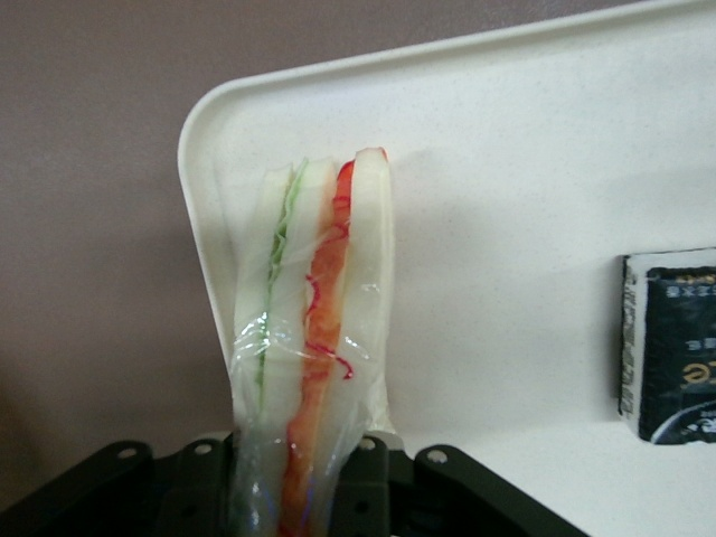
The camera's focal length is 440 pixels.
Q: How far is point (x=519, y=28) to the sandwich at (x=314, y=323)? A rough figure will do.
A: about 136 mm
